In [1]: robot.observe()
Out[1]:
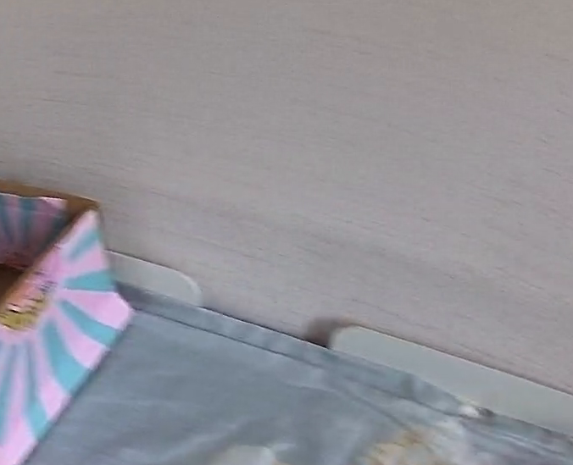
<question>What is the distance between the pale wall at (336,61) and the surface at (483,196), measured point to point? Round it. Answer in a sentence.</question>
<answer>It comes to 0.11 m.</answer>
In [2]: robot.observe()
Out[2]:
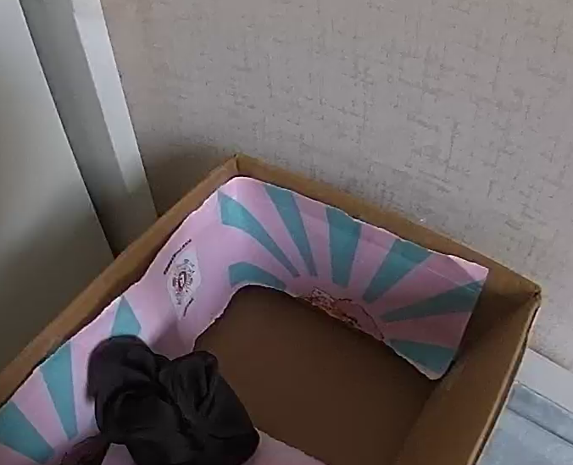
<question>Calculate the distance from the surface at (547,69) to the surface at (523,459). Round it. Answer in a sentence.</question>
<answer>I get 0.22 m.</answer>
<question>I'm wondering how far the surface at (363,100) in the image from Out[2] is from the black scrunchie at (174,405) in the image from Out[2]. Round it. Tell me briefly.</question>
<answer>~0.14 m</answer>
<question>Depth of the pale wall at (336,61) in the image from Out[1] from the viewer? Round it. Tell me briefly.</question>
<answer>0.26 m.</answer>
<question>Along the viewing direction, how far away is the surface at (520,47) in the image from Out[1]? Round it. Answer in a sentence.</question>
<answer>I'd say 0.22 m.</answer>
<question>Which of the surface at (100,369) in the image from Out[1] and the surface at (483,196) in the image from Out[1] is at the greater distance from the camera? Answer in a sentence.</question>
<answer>The surface at (100,369) in the image from Out[1] is more distant.</answer>
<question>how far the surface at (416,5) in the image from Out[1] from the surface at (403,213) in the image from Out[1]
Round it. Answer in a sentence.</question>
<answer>They're about 0.12 m apart.</answer>
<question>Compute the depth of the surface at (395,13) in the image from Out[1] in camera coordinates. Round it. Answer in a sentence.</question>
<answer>It's about 0.23 m away.</answer>
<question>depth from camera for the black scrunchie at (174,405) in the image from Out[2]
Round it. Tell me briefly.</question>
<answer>0.19 m.</answer>
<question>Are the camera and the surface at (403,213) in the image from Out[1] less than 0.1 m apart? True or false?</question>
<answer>False</answer>
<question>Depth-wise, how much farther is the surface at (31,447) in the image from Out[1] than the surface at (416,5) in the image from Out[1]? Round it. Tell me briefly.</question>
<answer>Approximately 0.07 m.</answer>
